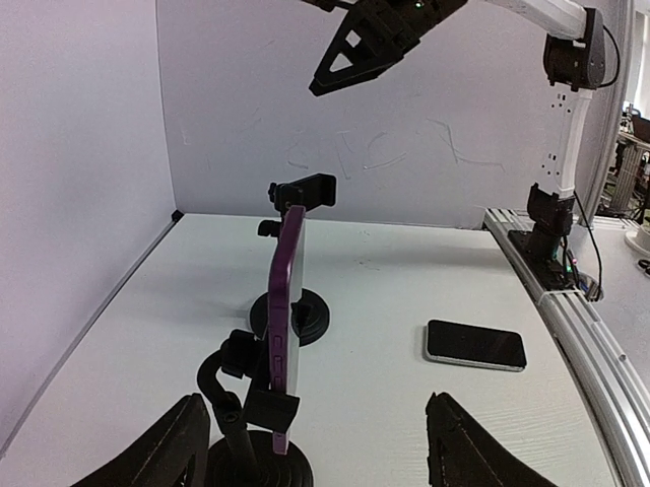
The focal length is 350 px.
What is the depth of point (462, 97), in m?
0.635
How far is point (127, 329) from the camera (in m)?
0.449
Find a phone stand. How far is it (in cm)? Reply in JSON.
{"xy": [312, 192], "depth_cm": 35.9}
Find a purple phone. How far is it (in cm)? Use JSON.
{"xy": [285, 278], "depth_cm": 12.5}
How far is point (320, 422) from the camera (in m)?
0.339
